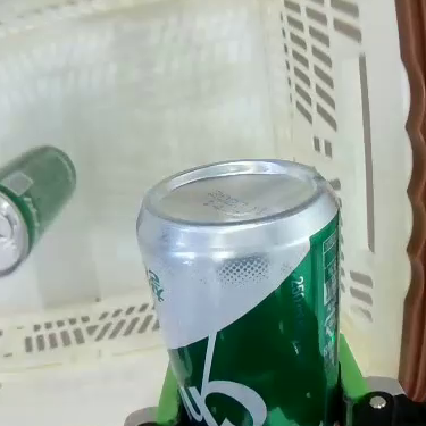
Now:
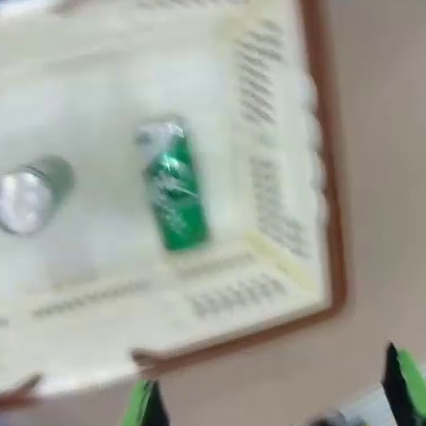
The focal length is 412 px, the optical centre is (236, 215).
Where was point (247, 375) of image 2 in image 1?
hidden
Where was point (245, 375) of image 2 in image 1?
hidden
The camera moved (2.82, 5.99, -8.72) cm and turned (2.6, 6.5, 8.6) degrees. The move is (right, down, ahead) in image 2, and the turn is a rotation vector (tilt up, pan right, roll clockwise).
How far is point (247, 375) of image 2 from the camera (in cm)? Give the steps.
Match in image 1: hidden, so can't triangulate
Depth by eye ≈ 56.4 cm
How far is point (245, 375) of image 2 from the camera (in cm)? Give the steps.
Match in image 1: hidden, so can't triangulate
Depth by eye ≈ 56.3 cm
